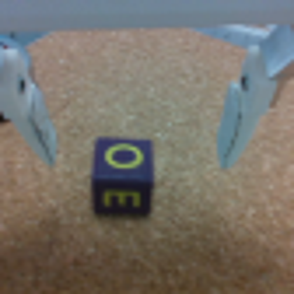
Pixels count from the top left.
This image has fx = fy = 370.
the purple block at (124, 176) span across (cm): 3.2
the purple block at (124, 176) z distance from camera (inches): 8.3
